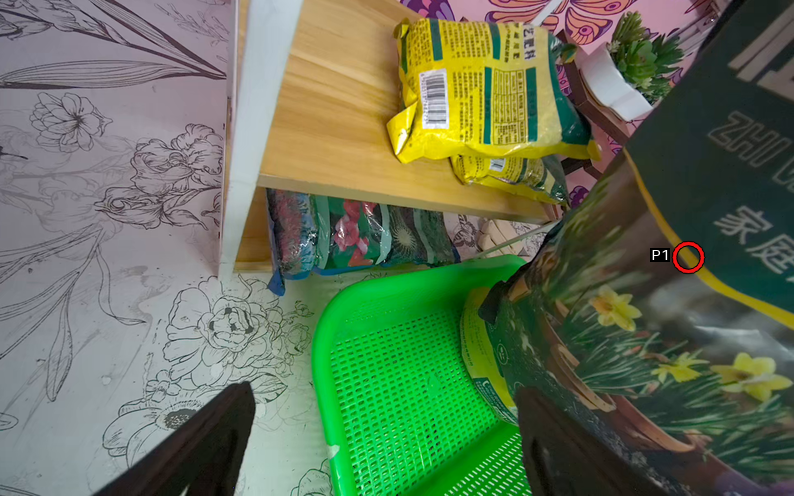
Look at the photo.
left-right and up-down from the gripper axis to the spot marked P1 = right 6.5 inches, up 0.5 inches
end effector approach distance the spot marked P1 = 2.8 inches
